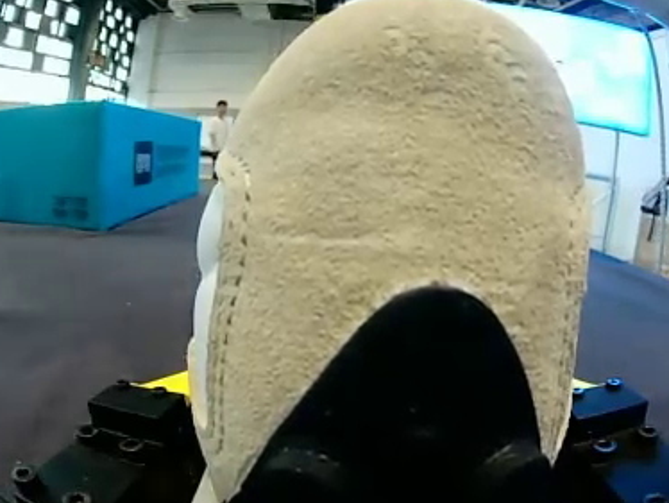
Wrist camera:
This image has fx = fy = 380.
Which of the two, point (129, 199) or point (106, 56), is further from the camera? point (106, 56)
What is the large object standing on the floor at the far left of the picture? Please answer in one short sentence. It is a large blue box-like structure.
depth of point (600, 215)
Measure in cm. Leave out the unit. 271.3
what depth is point (219, 312) at
Measure in cm. Leave out the unit. 5.7
Checking: how far is the shoe seen at (401, 196) from my camera right now (cm)? Leave out the unit. 5.2
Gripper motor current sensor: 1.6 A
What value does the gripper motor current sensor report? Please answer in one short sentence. The gripper motor current sensor reports 1.6 A.
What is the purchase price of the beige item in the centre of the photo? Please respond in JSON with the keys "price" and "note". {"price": null, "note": "The price cannot be determined from the photo."}
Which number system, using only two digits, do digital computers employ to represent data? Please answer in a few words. The binary system
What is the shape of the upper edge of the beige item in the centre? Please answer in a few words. A rounded arch
